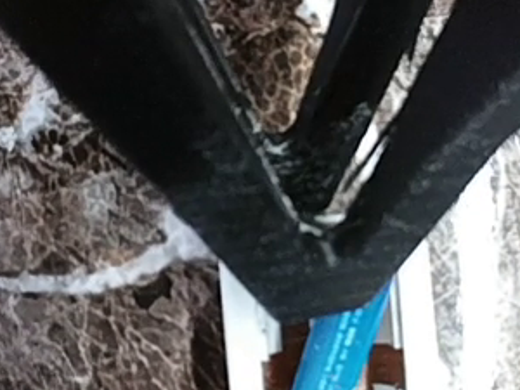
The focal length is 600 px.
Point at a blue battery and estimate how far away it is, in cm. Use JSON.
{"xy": [340, 338], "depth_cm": 9.5}
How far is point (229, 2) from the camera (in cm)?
12.6
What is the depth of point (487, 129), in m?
0.062
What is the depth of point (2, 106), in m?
0.118
